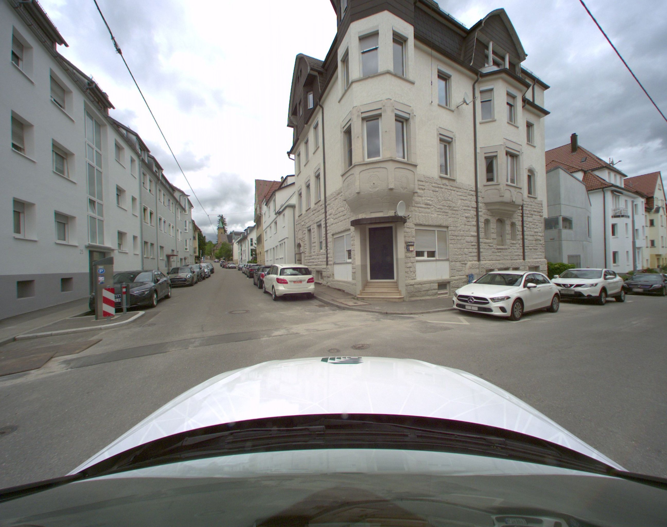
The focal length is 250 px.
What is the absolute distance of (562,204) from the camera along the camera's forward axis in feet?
68.1

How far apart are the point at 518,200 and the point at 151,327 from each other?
17.1m

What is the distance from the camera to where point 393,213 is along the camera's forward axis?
9.98 meters

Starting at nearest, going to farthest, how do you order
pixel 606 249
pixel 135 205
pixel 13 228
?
pixel 13 228 → pixel 135 205 → pixel 606 249

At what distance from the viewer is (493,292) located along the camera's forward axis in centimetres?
729

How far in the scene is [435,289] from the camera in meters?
11.1

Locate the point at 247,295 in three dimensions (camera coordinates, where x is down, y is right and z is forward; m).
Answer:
(1.63, -4.48, 12.34)

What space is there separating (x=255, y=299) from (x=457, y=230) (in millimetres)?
10029

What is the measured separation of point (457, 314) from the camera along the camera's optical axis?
8.03m

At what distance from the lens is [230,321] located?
680cm

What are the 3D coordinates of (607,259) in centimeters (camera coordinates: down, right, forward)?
(-25, 3042, 2820)

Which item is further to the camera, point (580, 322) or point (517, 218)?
point (517, 218)

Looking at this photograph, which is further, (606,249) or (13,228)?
(606,249)

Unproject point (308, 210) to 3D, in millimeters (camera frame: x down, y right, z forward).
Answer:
(-3642, -2127, 17771)

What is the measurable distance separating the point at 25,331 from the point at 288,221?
18996mm

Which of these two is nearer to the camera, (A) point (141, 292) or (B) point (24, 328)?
(B) point (24, 328)

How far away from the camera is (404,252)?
411 inches

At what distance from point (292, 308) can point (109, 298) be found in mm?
5089

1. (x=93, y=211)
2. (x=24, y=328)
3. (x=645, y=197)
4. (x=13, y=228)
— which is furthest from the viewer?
(x=645, y=197)

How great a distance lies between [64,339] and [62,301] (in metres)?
6.73

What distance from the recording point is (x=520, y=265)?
14715mm

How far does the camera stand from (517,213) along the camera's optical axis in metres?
14.8

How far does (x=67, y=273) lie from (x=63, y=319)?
14.5 ft
